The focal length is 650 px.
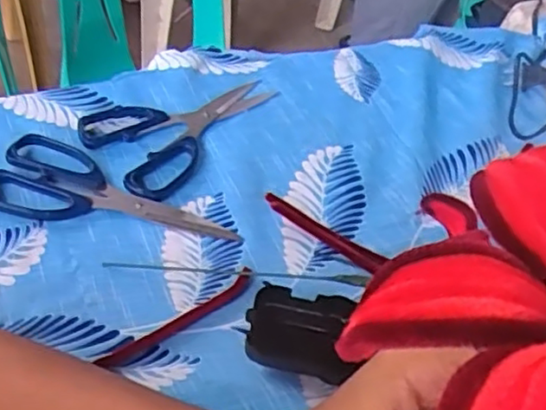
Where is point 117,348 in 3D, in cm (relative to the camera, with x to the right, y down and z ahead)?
(-9.5, 8.8, 39.2)

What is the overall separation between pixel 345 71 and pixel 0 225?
0.345m

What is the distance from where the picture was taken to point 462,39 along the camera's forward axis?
70.0 cm

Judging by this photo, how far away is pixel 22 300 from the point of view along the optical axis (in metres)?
0.398

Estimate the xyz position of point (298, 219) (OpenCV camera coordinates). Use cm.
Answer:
(1.8, 1.1, 48.5)

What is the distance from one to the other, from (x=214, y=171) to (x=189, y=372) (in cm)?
16.9

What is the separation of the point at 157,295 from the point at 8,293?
0.310 feet

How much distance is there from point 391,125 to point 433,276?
0.429m

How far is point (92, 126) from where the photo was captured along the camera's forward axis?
0.508 metres

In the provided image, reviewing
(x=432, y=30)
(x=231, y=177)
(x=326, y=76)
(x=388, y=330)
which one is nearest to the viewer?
(x=388, y=330)

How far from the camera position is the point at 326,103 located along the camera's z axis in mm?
590

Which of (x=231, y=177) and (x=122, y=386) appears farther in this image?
(x=231, y=177)

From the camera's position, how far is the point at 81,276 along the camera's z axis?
42.0cm

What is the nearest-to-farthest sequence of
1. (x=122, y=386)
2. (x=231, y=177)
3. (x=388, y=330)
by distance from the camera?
(x=388, y=330)
(x=122, y=386)
(x=231, y=177)

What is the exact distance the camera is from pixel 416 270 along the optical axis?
0.601 ft

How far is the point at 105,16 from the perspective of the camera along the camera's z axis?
1003 millimetres

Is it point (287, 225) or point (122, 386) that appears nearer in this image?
point (122, 386)

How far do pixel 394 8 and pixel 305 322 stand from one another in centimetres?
120.0

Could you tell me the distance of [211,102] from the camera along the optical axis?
1.833 ft

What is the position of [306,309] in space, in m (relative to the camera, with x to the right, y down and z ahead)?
(0.021, 0.067, 0.423)

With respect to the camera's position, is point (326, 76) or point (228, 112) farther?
point (326, 76)

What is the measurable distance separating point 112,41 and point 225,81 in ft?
1.740

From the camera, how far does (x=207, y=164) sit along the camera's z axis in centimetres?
51.0
